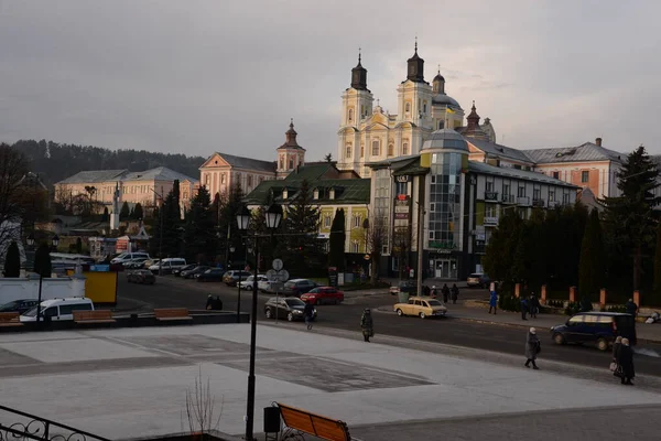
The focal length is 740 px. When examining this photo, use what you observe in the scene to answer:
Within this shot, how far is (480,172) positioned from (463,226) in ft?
18.9

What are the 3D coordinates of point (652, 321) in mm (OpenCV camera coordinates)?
(17812, 5572, 41125)

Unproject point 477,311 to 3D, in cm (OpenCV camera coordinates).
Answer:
(937, 579, 4741)

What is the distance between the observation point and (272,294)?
2221 inches

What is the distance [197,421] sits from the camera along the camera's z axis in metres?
14.0

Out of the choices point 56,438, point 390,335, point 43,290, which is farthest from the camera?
point 43,290

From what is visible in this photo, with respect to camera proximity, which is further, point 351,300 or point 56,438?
point 351,300

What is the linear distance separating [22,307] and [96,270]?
920 centimetres

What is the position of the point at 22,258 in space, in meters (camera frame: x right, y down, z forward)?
(-27.29, 3.37, 65.94)

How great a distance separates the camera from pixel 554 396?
18.9 metres

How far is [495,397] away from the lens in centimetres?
1848

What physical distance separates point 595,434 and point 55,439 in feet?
32.7

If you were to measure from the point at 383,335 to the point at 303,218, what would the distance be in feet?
136

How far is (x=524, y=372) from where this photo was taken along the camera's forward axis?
2297cm

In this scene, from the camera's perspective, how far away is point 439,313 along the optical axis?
1638 inches

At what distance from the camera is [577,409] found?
17.1m

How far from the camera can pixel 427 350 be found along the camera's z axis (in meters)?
27.7

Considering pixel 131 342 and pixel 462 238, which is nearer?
pixel 131 342

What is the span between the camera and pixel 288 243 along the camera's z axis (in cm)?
7100

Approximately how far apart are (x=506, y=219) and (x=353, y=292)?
15.0 m

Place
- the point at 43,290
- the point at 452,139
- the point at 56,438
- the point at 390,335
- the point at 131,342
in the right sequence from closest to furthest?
the point at 56,438 → the point at 131,342 → the point at 390,335 → the point at 43,290 → the point at 452,139

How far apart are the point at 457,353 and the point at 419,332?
757 centimetres

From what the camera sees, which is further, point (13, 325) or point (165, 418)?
point (13, 325)
